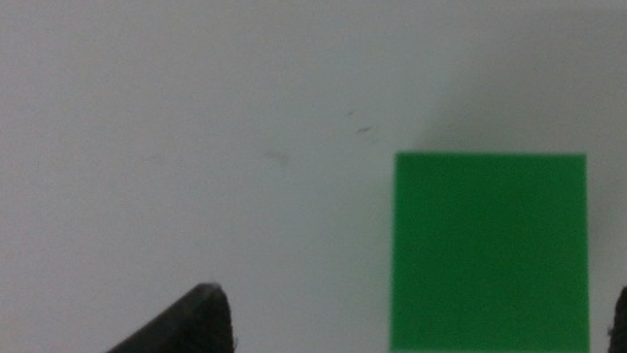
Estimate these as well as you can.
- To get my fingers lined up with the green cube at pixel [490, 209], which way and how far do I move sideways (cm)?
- Right by 2.0 centimeters
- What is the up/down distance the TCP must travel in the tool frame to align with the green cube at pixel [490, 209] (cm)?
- Up by 0.3 centimeters
